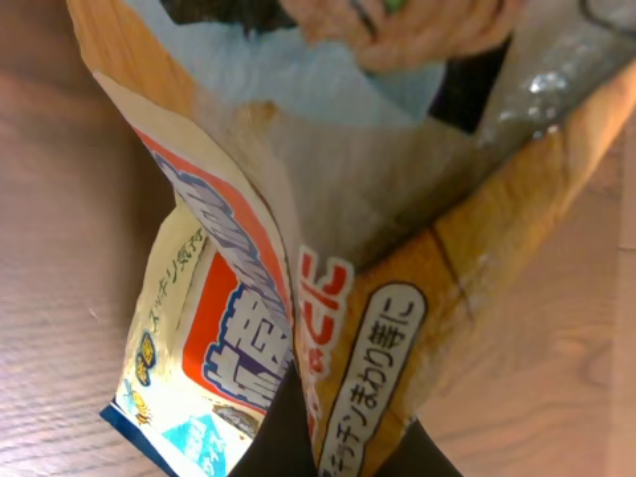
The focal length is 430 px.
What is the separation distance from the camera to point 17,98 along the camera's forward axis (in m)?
0.187

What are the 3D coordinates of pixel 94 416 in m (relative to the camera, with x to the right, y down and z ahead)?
(-0.108, 0.086, 0.209)

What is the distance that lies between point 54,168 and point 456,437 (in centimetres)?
36.1

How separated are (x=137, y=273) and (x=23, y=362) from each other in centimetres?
6.0

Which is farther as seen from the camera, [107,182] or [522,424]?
[522,424]

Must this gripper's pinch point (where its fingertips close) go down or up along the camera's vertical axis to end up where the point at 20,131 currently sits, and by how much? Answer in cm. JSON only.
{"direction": "up", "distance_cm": 8.1}

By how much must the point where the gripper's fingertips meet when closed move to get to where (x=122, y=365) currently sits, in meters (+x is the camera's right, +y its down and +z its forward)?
(-0.097, 0.027, 0.115)

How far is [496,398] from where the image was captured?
0.403 meters

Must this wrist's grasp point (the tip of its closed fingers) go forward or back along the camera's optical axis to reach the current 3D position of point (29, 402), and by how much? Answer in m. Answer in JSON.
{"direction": "forward", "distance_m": 0.099}

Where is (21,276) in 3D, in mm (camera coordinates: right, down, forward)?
(-130, 17, 190)

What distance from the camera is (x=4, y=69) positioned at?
7.23 inches

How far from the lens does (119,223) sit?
212 mm

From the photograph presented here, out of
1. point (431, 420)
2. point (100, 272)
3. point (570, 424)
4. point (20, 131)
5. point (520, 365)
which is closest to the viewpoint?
point (20, 131)

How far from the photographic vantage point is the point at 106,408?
0.685ft

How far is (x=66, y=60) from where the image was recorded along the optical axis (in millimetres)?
196

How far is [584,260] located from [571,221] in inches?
2.24

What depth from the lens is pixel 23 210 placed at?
189mm

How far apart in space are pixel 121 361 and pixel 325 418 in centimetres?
18.5

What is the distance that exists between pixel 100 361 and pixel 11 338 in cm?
3.8

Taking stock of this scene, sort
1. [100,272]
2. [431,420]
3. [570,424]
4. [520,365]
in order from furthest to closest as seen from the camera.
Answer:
[570,424]
[520,365]
[431,420]
[100,272]

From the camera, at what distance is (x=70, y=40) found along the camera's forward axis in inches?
7.74

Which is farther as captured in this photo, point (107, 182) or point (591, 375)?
point (591, 375)

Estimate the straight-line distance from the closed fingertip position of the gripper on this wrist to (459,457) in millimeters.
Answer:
344

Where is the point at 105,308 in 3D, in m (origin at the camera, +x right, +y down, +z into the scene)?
(-0.103, 0.034, 0.210)

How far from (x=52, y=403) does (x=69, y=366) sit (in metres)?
0.018

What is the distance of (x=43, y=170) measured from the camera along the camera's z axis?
19.3 cm

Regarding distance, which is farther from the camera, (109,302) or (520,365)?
(520,365)
